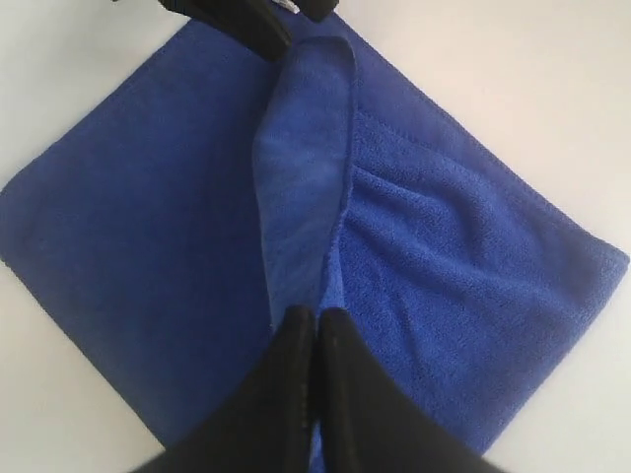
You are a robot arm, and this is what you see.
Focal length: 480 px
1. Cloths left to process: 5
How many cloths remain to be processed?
There are 5 cloths left to process.
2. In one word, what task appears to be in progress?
Folding
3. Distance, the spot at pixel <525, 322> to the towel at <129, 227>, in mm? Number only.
263
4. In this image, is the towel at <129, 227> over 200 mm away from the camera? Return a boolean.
true
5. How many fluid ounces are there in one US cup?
There are 8 US fluid ounces in one US cup.
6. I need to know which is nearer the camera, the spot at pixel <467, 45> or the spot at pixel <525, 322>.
spot at pixel <525, 322>
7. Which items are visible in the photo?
A blue towel, black gripper parts and a pale surface
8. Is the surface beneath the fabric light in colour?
Yes, the surface beneath the fabric is light in colour.
